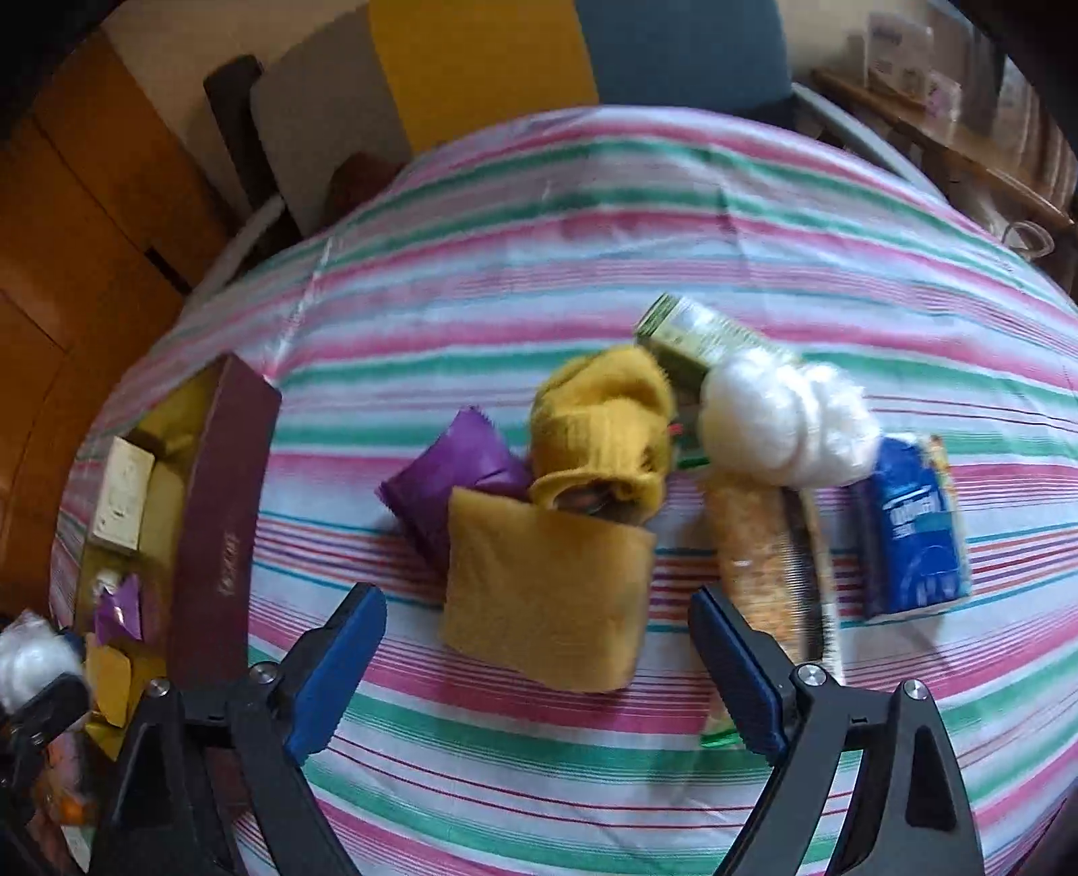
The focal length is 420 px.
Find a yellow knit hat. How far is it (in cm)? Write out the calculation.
Pixel: (604, 412)
Edge pixels: (531, 423), (668, 436)
Size in pixels = sqrt((668 - 531)**2 + (436 - 423)**2) = 138 px
Actual size ~ 4.4 cm
Distance = focal length * actual size / size in pixels = 420 * 4.4 / 138 = 13.4 cm
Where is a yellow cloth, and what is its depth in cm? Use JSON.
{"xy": [548, 591], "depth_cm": 11.6}
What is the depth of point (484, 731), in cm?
13.5
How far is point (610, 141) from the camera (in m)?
0.223
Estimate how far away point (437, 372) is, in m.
0.219
